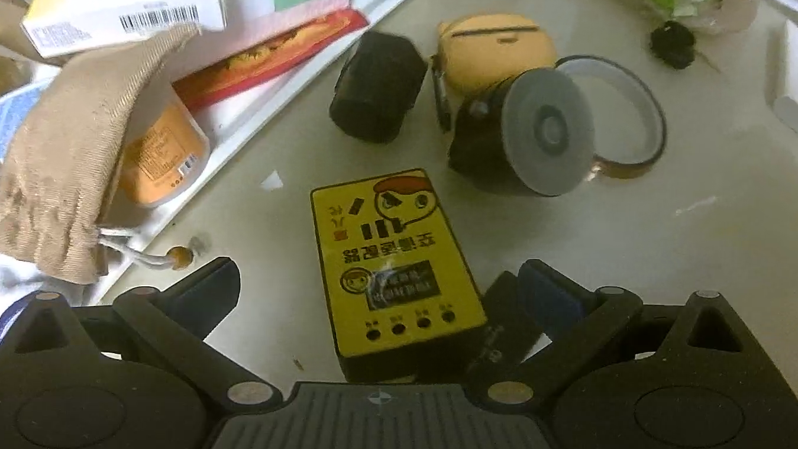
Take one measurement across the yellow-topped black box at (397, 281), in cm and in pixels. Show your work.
Physical span ~ 5.4 cm
Edge pixels: (324, 296), (469, 268)
Apparent span = sqrt((469 - 324)**2 + (296 - 268)**2) = 148 px
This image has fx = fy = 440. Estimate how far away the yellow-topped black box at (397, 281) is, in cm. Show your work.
Distance = focal length * physical span / apparent span = 440 * 5.4 / 148 = 16.1 cm
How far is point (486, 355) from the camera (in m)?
0.17
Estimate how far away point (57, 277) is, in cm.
14.0
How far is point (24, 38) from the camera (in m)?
0.18
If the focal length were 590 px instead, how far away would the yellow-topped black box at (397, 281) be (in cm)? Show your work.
Distance = focal length * physical span / apparent span = 590 * 5.4 / 148 = 21.5 cm
